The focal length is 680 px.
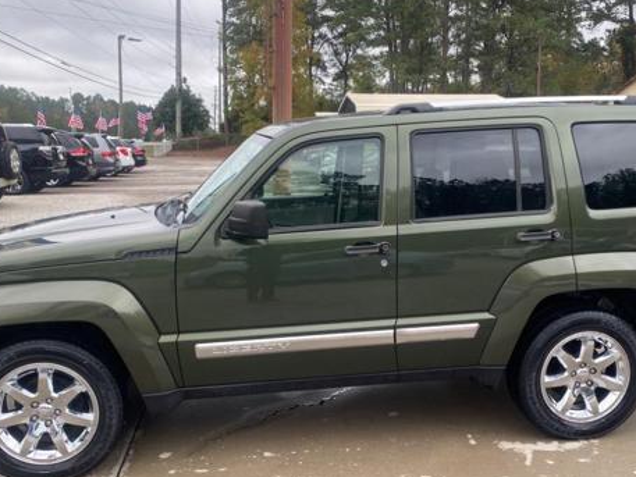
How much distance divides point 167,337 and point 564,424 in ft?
7.18

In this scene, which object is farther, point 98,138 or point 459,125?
point 98,138

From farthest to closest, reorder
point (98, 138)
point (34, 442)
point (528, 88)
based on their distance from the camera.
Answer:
point (528, 88) > point (98, 138) > point (34, 442)

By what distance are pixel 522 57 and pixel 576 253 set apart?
173 feet

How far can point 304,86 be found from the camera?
53049 millimetres

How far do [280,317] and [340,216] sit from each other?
0.60 meters

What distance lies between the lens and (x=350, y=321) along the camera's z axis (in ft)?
11.6

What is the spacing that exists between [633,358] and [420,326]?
1.21 meters

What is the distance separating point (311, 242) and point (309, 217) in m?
0.14

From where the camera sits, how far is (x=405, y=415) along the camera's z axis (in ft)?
13.6

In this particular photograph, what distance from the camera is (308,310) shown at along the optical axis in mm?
3482

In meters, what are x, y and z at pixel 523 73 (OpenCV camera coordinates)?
(15.84, -12.74, 52.12)

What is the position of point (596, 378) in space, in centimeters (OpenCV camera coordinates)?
(153, 77, 372)

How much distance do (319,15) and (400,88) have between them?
13465 millimetres

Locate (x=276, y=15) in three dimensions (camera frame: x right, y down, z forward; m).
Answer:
(-0.64, -3.41, 10.48)

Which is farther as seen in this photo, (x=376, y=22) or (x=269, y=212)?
(x=376, y=22)

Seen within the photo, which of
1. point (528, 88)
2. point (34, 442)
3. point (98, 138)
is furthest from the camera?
point (528, 88)

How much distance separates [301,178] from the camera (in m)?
3.56

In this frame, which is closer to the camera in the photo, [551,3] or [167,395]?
[167,395]

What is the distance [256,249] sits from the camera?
341 cm

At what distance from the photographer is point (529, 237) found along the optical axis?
140 inches

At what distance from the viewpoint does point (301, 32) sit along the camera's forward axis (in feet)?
175

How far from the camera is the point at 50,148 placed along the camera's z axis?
19268 millimetres
